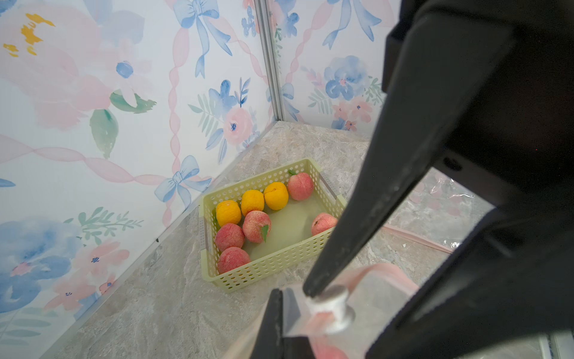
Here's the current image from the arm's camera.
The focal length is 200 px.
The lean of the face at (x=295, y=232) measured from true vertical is 89°.
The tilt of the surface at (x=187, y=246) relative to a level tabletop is 0°.
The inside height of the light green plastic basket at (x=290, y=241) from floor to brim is 8cm.
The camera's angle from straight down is 48°.
